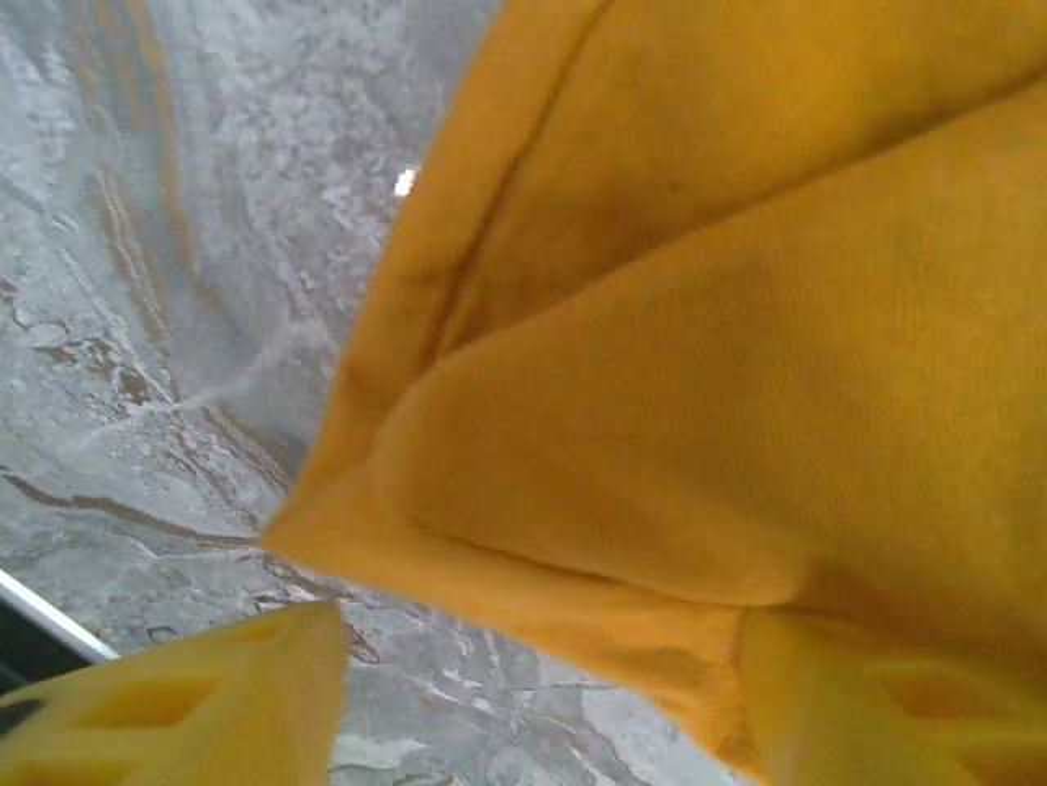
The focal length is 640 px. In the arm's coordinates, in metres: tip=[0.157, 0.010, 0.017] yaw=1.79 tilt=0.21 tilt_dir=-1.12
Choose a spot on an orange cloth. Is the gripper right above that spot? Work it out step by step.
Orange cloth: at (696, 359)
Spot straight below the gripper: (542, 629)
Gap right in the picture ≈ 0.017 m
Gap up in the picture ≈ 0.045 m
Picture right, in the arm's axes = (cos(yaw), sin(yaw)) = (cos(1.79), sin(1.79)) = (-0.217, 0.976)
Picture up, in the arm's axes = (-sin(yaw), cos(yaw)) = (-0.976, -0.217)
Move = gap right × picture right + gap up × picture up = 0.017 × (-0.217, 0.976) + 0.045 × (-0.976, -0.217) = (-0.048, 0.007) m
Goal = tip + move = (0.157, 0.010) + (-0.048, 0.007) = (0.109, 0.017) m
Length of the move = √((-0.048)² + 0.007²) = 0.049 m
Lined up (within 0.02 m)? 0.049 ≥ 0.02, so no
